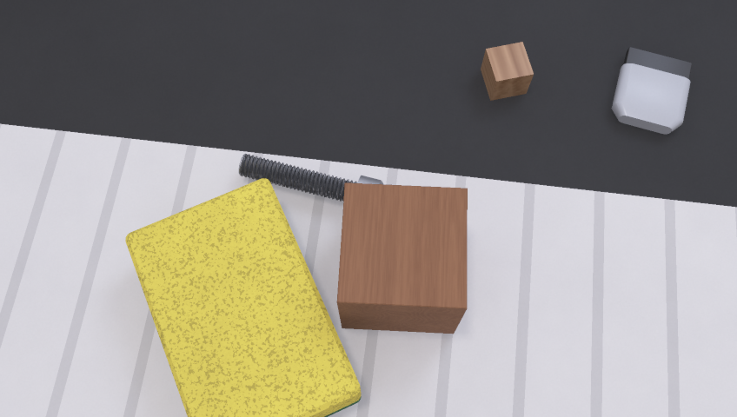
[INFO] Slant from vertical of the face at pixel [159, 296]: 90°
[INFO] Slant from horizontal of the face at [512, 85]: 90°
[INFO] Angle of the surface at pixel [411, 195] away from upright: 90°
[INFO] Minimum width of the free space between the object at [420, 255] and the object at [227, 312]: 4mm
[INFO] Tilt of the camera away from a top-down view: 21°
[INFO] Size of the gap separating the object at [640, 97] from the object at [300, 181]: 128mm
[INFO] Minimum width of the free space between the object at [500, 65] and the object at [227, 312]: 125mm
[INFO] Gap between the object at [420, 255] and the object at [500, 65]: 75mm
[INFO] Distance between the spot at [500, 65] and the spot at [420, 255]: 125mm
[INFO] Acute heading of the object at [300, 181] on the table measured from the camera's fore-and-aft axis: 74°
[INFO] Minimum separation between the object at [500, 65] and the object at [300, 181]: 77mm
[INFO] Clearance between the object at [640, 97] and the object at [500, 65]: 44mm
